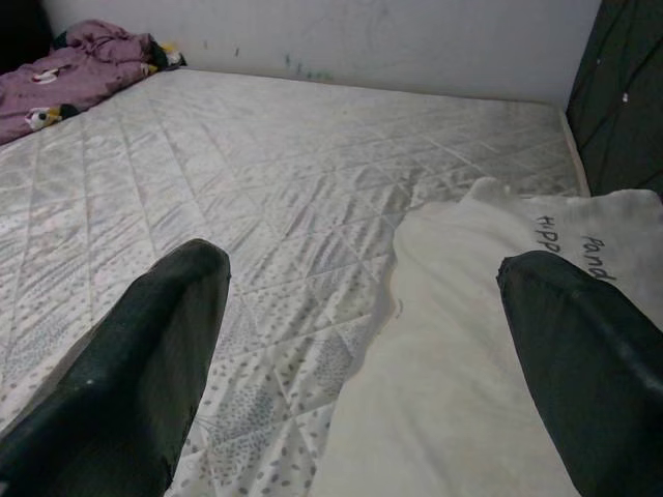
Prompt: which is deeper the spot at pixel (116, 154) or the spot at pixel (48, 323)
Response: The spot at pixel (116, 154) is farther.

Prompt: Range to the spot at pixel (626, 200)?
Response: Maybe 487 millimeters.

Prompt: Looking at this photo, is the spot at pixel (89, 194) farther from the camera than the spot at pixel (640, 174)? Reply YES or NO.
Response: YES.

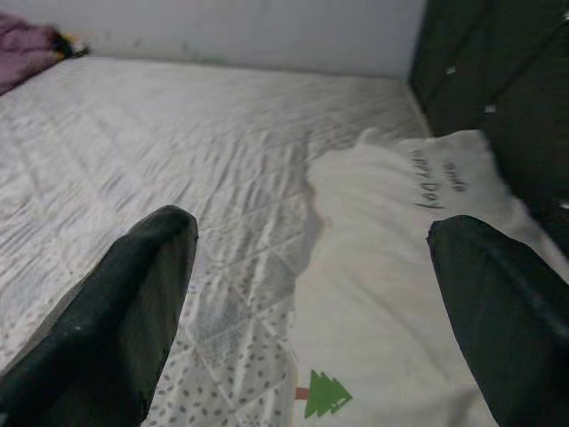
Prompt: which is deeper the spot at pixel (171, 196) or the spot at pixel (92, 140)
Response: The spot at pixel (92, 140) is farther.

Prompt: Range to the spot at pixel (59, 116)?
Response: Maybe 985 millimeters.

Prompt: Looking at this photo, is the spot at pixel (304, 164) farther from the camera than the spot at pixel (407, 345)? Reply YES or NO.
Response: YES.

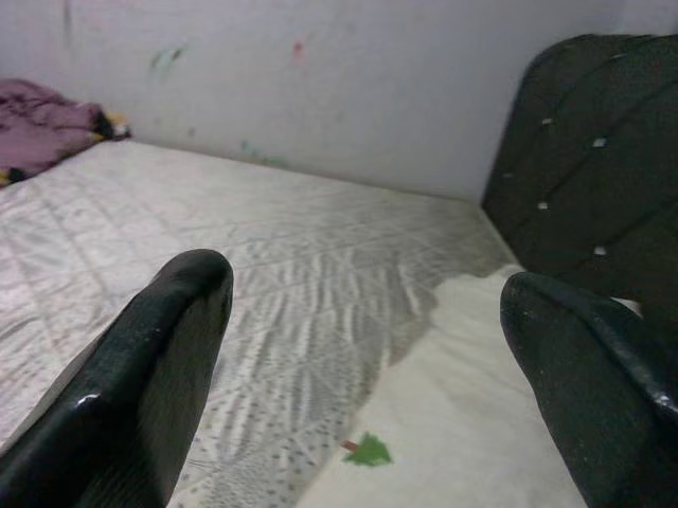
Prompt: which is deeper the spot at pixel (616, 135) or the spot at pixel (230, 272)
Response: The spot at pixel (616, 135) is farther.

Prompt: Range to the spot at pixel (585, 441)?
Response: Maybe 73 millimeters.

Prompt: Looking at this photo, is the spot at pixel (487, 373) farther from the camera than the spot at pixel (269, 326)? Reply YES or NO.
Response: NO.

